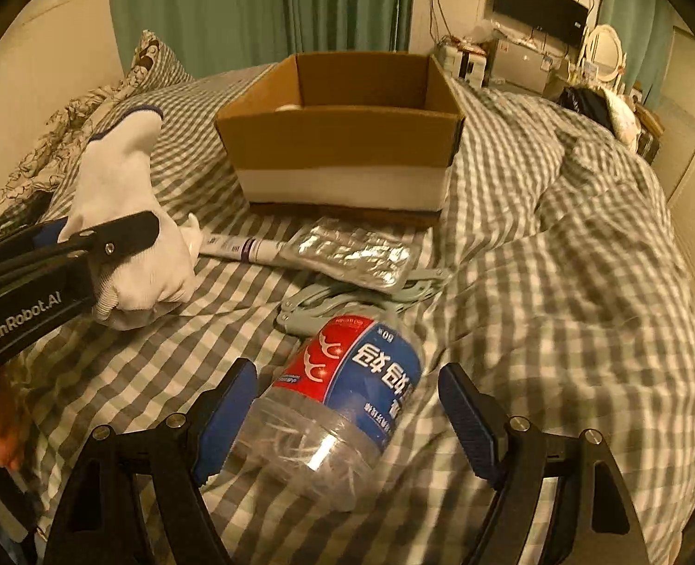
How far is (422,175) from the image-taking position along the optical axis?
19.8cm

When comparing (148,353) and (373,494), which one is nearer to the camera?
(373,494)

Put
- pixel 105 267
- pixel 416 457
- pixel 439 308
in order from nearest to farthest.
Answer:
pixel 105 267 < pixel 416 457 < pixel 439 308

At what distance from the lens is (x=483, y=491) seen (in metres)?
0.094

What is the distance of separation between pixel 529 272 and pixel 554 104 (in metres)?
0.653

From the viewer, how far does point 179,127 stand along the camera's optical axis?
385mm

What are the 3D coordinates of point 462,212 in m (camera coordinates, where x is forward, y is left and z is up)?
(0.261, -0.114, 0.069)

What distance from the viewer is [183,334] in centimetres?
16.0

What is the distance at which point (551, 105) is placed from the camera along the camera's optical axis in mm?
473

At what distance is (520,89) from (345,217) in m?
1.974

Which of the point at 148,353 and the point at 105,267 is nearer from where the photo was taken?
the point at 105,267

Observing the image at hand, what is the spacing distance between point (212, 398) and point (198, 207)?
0.247m

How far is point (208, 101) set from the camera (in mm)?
435

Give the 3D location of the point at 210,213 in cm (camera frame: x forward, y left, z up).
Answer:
(26.5, 14.0, 7.1)

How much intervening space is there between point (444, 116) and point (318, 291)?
15.1 cm

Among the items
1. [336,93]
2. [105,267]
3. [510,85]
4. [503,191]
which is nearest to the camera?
[105,267]

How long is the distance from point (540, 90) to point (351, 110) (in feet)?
6.785

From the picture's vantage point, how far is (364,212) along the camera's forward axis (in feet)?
0.795

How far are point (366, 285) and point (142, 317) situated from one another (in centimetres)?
14.5

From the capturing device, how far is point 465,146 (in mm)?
334

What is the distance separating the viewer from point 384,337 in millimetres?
125

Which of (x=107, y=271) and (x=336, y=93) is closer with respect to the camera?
(x=107, y=271)

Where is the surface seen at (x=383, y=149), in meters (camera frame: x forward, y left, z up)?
(0.183, -0.025, 0.093)
